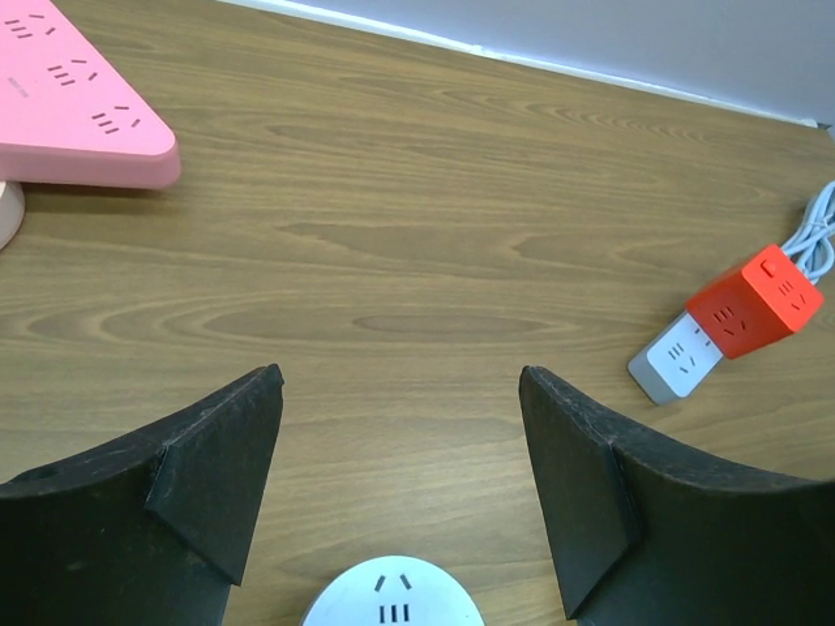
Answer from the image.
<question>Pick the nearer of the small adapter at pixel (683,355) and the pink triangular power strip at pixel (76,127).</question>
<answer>The pink triangular power strip.</answer>
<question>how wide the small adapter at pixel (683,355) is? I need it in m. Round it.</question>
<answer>0.05 m.</answer>
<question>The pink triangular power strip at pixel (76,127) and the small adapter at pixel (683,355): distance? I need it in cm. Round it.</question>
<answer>44 cm.</answer>
